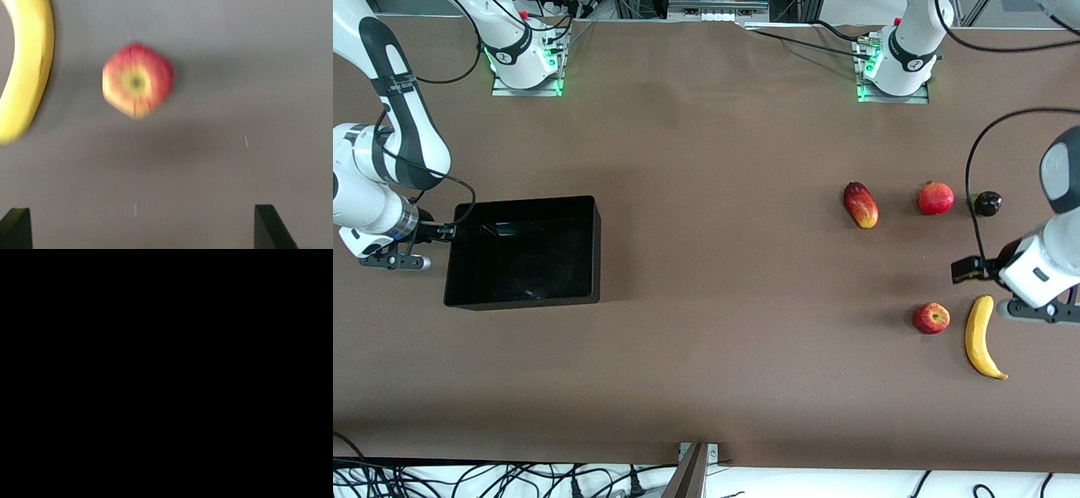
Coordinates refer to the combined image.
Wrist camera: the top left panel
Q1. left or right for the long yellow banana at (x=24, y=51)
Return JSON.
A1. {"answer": "left"}

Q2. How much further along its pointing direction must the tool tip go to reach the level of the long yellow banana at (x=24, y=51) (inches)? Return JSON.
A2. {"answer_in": 8.4}

